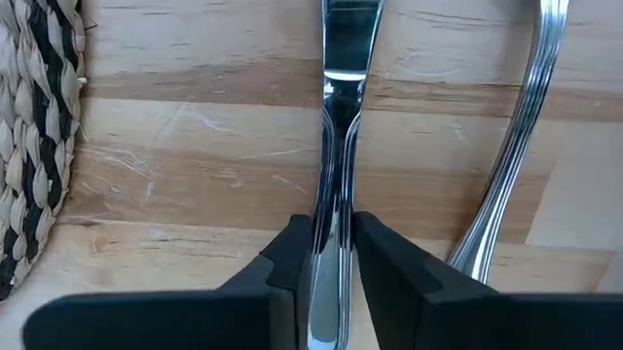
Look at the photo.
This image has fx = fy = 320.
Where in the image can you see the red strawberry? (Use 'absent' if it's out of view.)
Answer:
absent
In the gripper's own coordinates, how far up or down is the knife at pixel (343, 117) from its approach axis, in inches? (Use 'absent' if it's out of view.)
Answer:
up: 1.5 in
